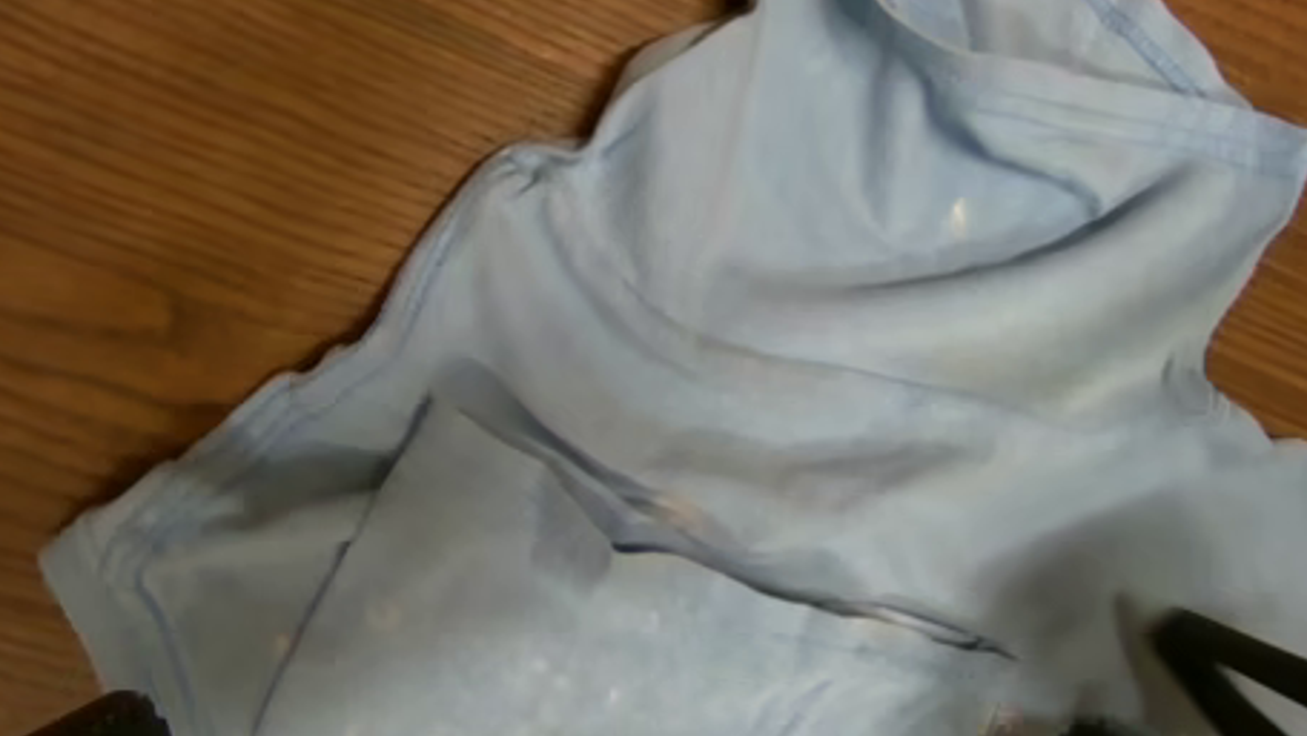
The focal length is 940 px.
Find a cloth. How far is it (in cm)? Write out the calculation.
Location: (760, 473)
Edge pixels: (97, 672), (1244, 279)
Apparent size = sqrt((1244 - 97)**2 + (672 - 279)**2) = 1212 px
True size ~ 34.5 cm
Distance = focal length * true size / apparent size = 940 * 34.5 / 1212 = 26.8 cm
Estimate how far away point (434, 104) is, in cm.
23.2
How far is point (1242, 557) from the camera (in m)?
0.30
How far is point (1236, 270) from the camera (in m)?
0.28
